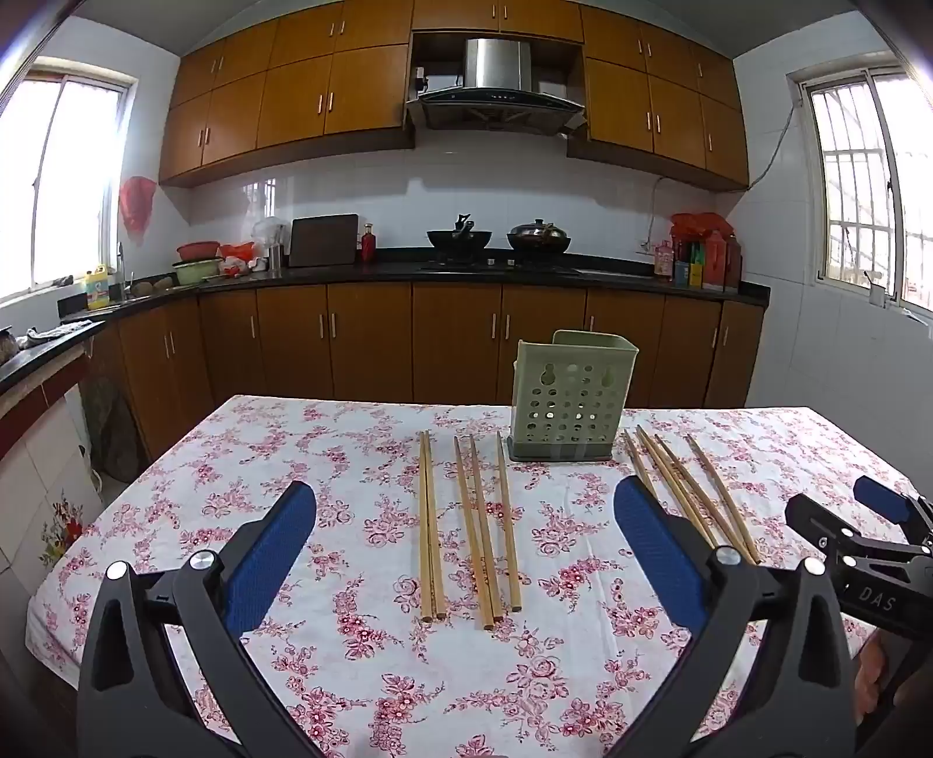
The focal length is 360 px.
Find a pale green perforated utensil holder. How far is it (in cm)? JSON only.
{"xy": [568, 396], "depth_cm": 37.5}
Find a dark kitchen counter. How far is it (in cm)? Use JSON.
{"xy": [350, 272], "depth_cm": 149.9}
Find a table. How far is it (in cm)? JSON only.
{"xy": [350, 671], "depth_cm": 16.0}
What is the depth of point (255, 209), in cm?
179.2
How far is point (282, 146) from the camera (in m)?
1.399
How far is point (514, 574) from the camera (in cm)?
24.8
